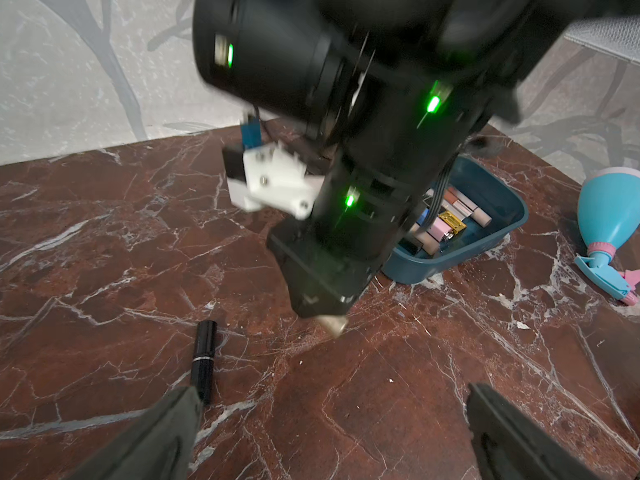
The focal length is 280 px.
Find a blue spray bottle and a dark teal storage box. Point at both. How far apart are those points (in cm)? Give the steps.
Blue spray bottle: at (613, 195), depth ≈ 44.1 cm
Dark teal storage box: at (407, 269), depth ≈ 33.3 cm
Difference across the image ≈ 37.4 cm
Depth difference = 44.1 - 33.3 = 10.8 cm
Total distance = sqrt(difference across the image^2 + depth difference^2) = sqrt(37.4^2 + 10.8^2) = 38.9 cm
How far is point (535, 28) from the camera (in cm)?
8.0
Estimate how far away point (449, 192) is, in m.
0.479
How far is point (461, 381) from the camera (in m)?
0.303
